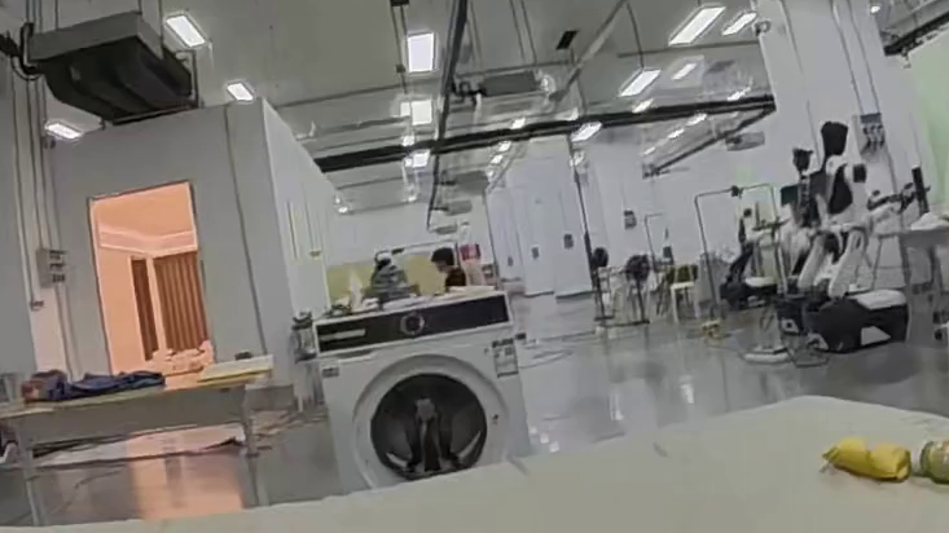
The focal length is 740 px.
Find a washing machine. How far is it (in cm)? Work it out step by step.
Location: (425, 392)
Endpoints: (327, 405), (519, 369)
Apparent size = √((519 − 327)² + (405 − 369)²) = 195 px
True size ≈ 58.2 cm
Depth = focal length × true size ÷ apparent size = 740 × 58.2 ÷ 195 = 220.9 cm
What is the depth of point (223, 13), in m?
8.741
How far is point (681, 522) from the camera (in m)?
0.759
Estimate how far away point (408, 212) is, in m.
8.372
